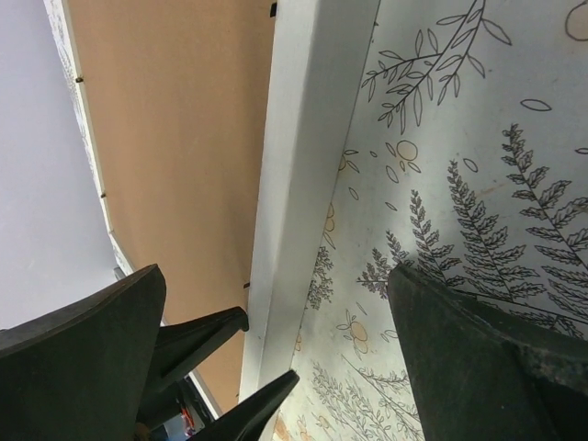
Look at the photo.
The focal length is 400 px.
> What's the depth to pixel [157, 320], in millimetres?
~138 mm
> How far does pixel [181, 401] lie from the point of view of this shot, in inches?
~21.8 in
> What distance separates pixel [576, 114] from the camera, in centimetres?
~9.2 cm
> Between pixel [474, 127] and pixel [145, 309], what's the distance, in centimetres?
~11.3 cm
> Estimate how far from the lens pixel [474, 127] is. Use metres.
~0.111 m
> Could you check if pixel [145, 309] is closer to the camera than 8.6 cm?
no
